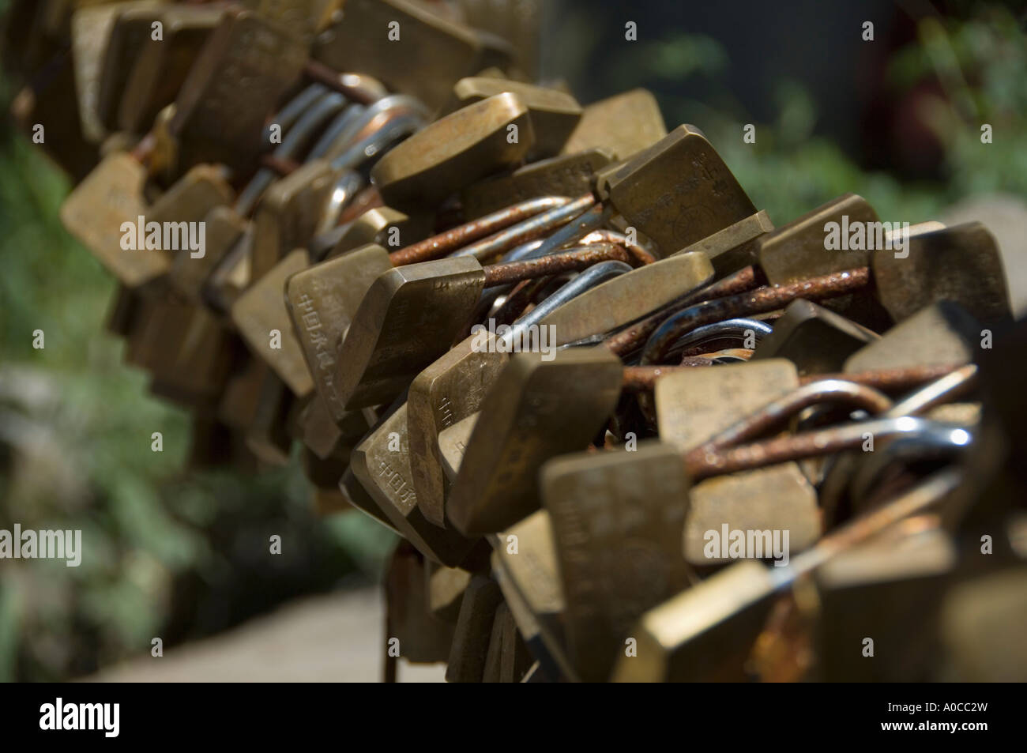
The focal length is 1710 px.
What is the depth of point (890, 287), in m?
0.361
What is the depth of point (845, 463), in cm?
30.3
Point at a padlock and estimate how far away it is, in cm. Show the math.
Location: (746, 602)
Edge pixels: (615, 679), (956, 472)
Apparent span = √((956 − 615)² + (679 − 472)²) = 399 px
Actual span ≈ 6.5 cm
Distance = focal length × actual span / apparent span = 1710 × 6.5 / 399 = 27.9 cm
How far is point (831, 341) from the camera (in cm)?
34.0
